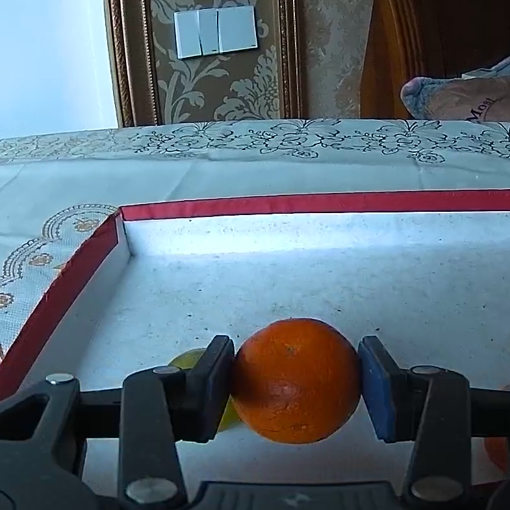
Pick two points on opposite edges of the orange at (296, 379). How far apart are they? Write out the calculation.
Physical size: about 4.0 cm
Opposite edges: (282, 444), (310, 318)
Size in the image = sqrt((310 - 282)^2 + (444 - 318)^2) = 129 px
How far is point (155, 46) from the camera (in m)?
0.820
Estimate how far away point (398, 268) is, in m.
0.276
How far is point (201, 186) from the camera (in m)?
0.403
